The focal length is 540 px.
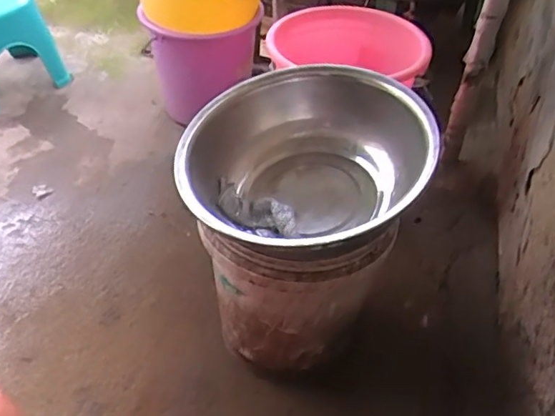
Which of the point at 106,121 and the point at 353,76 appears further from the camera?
the point at 106,121

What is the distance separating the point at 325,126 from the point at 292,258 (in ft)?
0.91

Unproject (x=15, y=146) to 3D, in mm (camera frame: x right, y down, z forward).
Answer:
(-721, -170, 1469)

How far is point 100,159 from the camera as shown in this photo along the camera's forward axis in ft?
4.65

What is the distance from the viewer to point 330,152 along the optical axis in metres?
0.92

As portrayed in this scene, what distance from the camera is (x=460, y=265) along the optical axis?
1.22 meters

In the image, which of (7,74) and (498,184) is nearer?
(498,184)

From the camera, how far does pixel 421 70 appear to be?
3.686ft

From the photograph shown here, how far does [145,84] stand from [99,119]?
19.7cm

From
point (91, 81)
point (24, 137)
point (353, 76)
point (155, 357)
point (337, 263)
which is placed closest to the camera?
point (337, 263)

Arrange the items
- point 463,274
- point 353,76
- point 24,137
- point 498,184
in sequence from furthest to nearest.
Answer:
point 24,137 → point 498,184 → point 463,274 → point 353,76

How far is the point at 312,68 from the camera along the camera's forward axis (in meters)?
0.91

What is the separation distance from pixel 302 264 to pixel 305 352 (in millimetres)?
246

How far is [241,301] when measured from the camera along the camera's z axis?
86.8 centimetres

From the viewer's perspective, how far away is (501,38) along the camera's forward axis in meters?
1.79

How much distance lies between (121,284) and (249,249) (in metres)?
0.50

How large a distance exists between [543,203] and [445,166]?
487 millimetres

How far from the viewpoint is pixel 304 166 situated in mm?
933

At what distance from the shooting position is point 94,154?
4.680 ft

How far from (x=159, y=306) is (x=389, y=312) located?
474 mm

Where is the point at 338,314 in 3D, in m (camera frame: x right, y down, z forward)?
(0.096, 0.168, 0.859)

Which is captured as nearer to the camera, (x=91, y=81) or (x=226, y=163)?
(x=226, y=163)

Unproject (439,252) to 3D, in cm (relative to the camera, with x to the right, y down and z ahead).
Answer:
(36.6, 10.1, 124.4)
